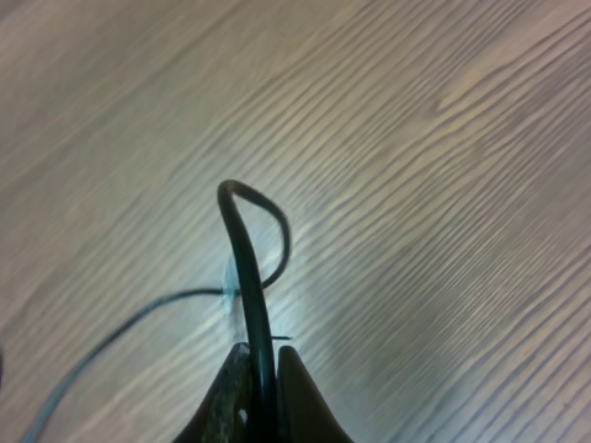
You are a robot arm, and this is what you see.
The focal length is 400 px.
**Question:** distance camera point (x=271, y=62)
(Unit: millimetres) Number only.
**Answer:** 367

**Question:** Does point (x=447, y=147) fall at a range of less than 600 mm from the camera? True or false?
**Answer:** true

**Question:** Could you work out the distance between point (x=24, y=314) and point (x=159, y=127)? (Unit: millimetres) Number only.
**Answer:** 203

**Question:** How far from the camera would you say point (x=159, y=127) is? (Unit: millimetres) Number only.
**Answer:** 360

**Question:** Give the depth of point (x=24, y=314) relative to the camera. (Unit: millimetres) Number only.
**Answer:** 334

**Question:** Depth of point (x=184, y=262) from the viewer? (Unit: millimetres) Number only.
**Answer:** 336

